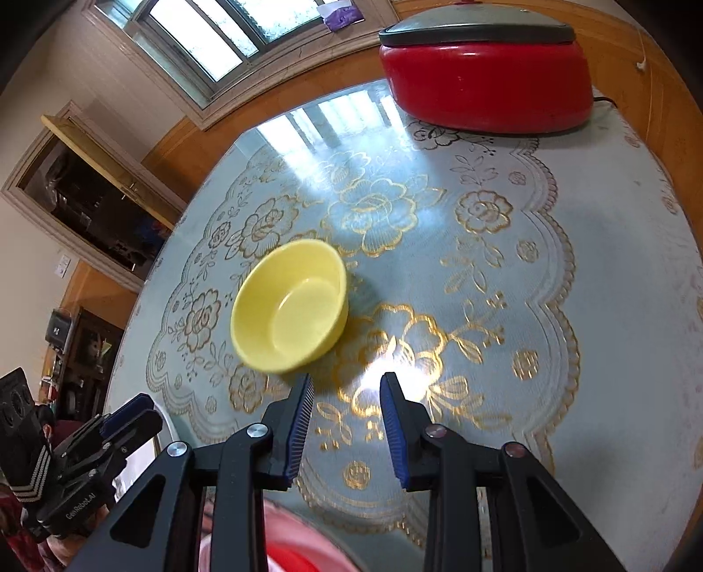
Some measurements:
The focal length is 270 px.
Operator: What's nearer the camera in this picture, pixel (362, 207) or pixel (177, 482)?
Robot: Pixel (177, 482)
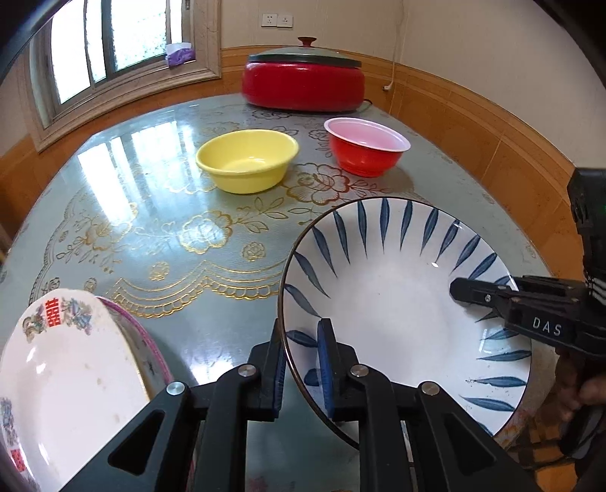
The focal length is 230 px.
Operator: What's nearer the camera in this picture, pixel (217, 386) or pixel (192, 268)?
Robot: Pixel (217, 386)
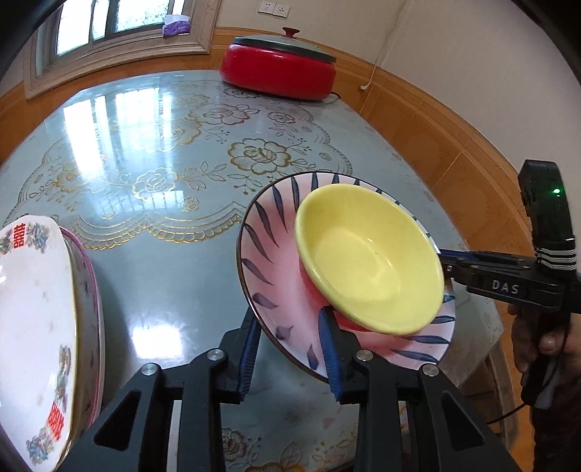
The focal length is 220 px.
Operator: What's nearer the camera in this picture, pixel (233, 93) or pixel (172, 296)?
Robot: Pixel (172, 296)
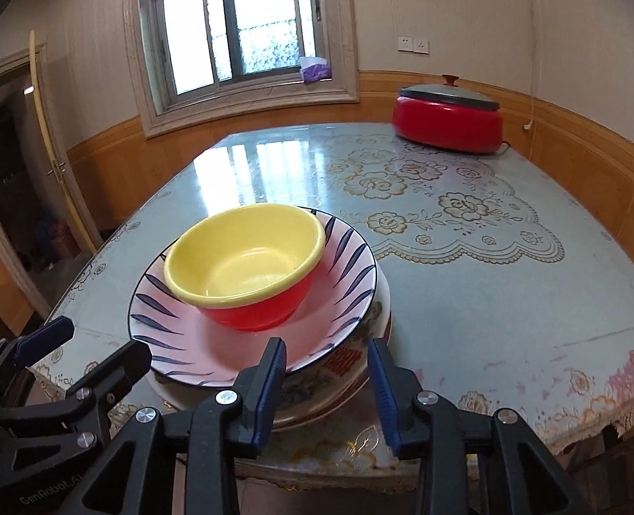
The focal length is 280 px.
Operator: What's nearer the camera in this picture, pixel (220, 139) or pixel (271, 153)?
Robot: Pixel (271, 153)
